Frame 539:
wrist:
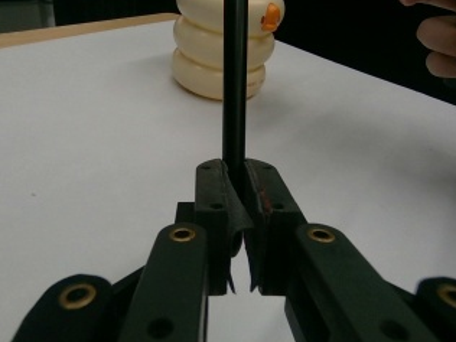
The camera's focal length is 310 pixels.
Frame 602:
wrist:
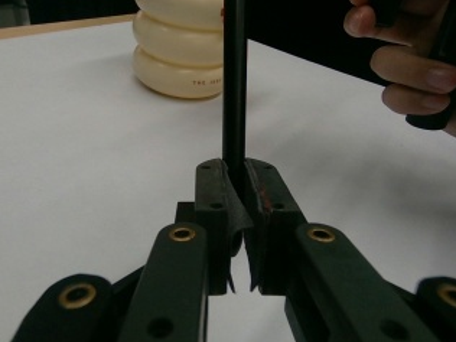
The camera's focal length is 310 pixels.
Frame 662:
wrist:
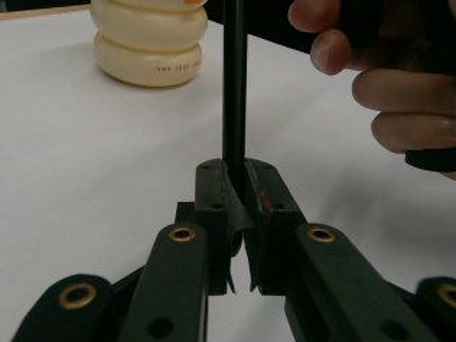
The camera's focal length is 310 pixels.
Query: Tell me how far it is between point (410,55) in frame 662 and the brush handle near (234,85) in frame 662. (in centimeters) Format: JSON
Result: {"result_cm": 12.5}
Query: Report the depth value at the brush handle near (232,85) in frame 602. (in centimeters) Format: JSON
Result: {"result_cm": 9.0}
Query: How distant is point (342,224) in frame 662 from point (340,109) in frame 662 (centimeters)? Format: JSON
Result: {"result_cm": 17.0}
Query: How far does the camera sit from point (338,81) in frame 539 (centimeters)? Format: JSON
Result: {"result_cm": 43.9}
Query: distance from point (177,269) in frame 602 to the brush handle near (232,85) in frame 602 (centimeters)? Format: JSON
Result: {"result_cm": 5.4}
